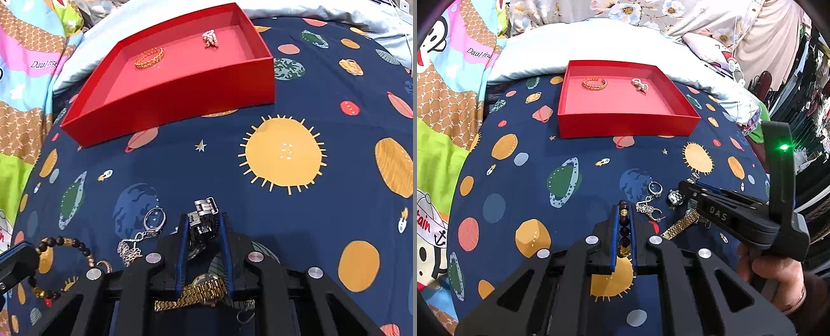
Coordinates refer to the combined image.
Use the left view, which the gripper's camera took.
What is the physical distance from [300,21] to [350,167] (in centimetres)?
29.1

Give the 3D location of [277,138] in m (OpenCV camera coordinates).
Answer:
(0.058, -0.024, 0.152)

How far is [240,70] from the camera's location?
0.140 m

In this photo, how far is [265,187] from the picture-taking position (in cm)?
13.7

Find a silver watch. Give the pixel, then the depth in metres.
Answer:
(203, 216), 0.111 metres

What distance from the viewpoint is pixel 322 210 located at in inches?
4.56

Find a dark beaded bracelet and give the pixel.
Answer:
(61,241)

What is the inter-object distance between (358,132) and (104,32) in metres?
0.733

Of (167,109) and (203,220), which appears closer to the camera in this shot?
(203,220)

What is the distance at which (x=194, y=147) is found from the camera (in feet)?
0.560

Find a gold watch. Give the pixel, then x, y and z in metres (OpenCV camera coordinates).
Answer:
(200, 292), at (-0.004, 0.080, 0.109)

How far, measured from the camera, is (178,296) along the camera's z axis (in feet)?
0.210

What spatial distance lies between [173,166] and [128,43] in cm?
31.1

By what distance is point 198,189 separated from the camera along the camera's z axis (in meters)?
0.151

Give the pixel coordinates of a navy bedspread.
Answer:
(346, 63)

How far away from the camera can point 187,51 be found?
0.902 ft

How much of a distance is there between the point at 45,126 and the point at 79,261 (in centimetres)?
38.6

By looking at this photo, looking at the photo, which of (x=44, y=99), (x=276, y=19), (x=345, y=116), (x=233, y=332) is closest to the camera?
(x=233, y=332)

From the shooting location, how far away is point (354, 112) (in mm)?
142

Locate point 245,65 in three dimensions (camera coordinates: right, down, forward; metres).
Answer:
(0.030, -0.079, 0.135)

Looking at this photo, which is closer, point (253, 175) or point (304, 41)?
point (253, 175)
